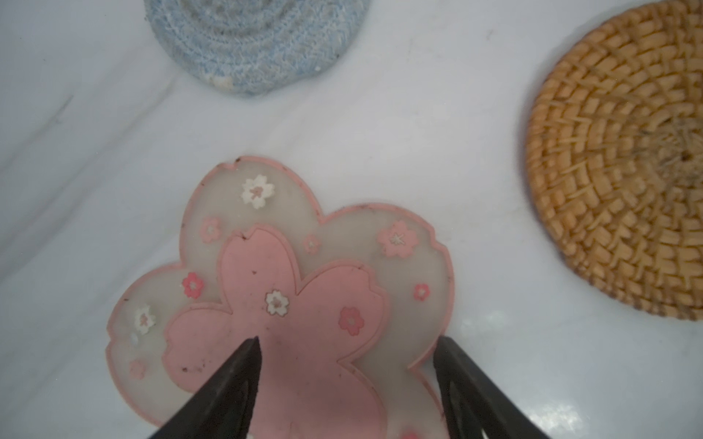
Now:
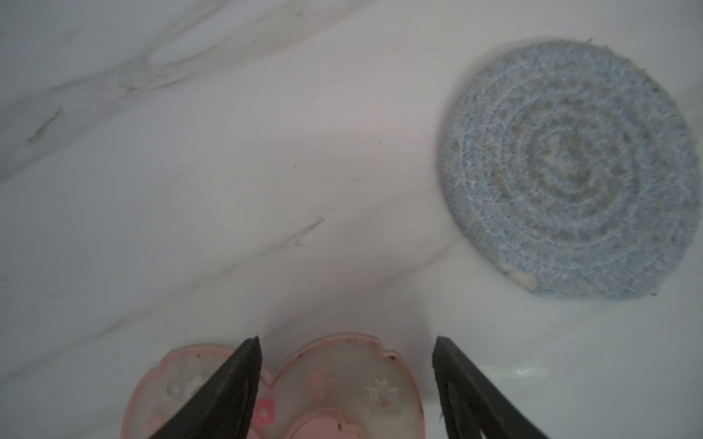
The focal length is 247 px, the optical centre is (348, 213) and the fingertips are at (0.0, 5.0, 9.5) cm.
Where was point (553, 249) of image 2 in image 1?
[241, 47]
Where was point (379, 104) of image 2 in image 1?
out of view
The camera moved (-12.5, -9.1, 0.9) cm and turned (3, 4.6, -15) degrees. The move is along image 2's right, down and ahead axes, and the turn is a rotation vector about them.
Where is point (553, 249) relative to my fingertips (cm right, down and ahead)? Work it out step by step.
In image 1: (241, 47)
Lens distortion: small
With the camera's turn undone = (241, 47) rotated by (-3, -4.6, 15) degrees = (267, 36)
Shift in x = 267 − 553 = -286 px
Pixels from centre = 267 − 348 = -81 px
Depth = (focal length × move right − pixels from centre × move ahead) / shift = (247 × (-12.5) − (-81) × 0.9) / (-286) = (-3087.5 − (-72.9)) / (-286) = -3014.6 / (-286) = 10.5 cm
Right of the camera = (x − centre x) × depth / focal length = (553 − 348) × 10.5 / 247 = 8.7 cm
Down from the camera = (y − centre y) × depth / focal length = (249 − 213) × 10.5 / 247 = 1.5 cm
Offset = (right, down, depth) − fingertips = (8.7, 1.5, 10.5) − (0.0, 5.0, 9.5) = (8.7, -3.5, 1.0) cm
If I closed now, would that point be between the fingertips? no
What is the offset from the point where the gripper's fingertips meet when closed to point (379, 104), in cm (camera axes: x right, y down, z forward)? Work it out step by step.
In image 1: out of view, so can't triangulate
Estimated depth ≈ 11.2 cm
Right of the camera ≈ 1.4 cm
Down from the camera ≈ -4.6 cm
Offset = (right, down, depth) − fingertips = (1.4, -4.6, 11.2) − (0.0, 5.0, 9.5) = (1.4, -9.6, 1.7) cm
If I closed now, would that point be between the fingertips? no
